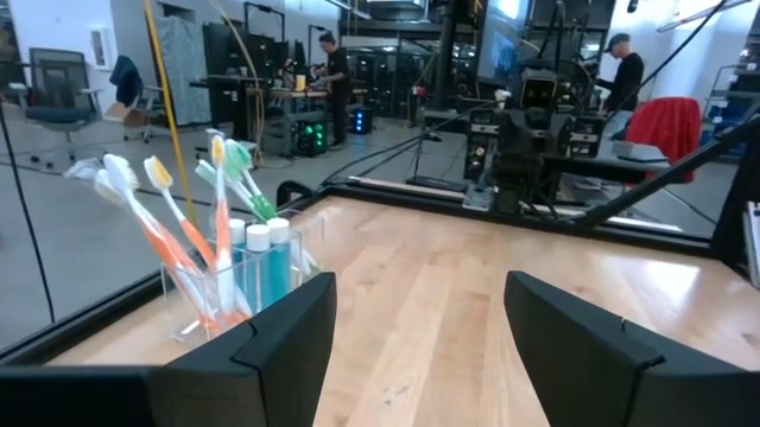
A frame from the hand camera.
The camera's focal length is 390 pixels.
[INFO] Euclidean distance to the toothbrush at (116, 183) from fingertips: 11.8 inches
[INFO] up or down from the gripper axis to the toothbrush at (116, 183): down
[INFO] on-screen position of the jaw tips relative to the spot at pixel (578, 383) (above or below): above
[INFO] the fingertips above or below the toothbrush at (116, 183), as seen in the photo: below
